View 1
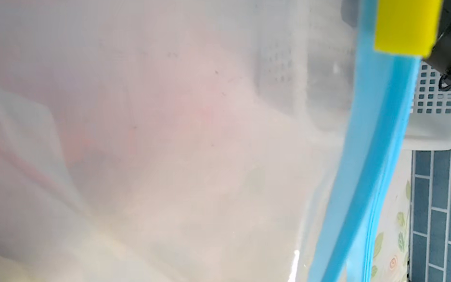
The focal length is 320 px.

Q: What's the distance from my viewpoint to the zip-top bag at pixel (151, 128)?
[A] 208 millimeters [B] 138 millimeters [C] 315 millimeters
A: [C]
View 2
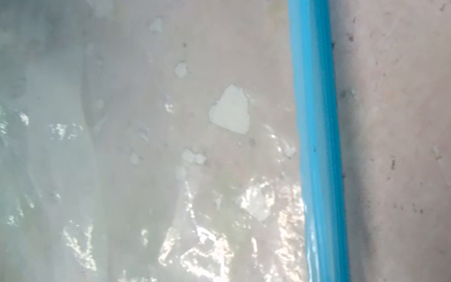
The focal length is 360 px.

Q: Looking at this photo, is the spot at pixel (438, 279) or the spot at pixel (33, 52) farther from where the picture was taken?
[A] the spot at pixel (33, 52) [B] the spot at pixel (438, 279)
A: [A]
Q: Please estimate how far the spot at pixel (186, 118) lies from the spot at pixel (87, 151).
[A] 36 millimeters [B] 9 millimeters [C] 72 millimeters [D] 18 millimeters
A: [C]
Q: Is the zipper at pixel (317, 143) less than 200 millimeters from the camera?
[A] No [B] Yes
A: [B]
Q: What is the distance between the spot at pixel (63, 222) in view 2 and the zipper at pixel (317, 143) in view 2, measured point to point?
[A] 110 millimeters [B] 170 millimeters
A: [B]
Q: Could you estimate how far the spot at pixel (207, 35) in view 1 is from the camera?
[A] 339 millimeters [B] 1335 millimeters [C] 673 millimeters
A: [A]
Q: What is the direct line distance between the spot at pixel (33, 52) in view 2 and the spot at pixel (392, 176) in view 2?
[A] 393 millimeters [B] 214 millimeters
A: [B]
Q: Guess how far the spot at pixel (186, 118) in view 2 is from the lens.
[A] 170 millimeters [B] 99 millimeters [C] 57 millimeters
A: [A]
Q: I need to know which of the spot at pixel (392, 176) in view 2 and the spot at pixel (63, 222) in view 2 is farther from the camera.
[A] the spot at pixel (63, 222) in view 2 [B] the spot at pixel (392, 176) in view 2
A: [A]
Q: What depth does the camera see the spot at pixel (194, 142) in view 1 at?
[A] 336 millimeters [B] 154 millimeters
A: [A]
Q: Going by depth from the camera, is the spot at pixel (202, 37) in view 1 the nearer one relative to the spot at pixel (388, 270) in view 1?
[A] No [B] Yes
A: [B]
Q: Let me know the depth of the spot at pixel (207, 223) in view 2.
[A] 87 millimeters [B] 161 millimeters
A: [B]
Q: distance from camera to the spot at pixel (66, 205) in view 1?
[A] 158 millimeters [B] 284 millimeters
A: [B]
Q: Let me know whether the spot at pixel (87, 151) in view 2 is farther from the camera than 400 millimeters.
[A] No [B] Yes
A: [A]
